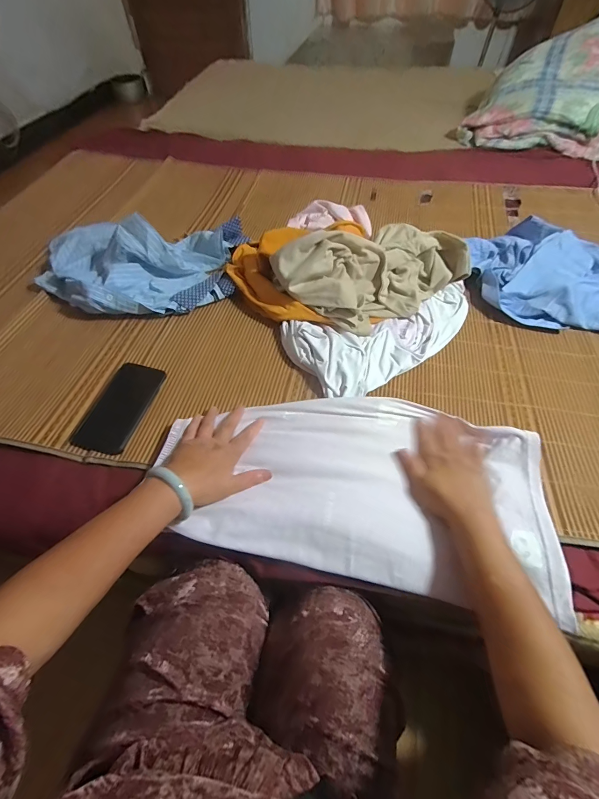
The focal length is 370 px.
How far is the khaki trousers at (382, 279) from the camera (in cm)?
70.3
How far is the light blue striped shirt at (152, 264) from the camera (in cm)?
74.2
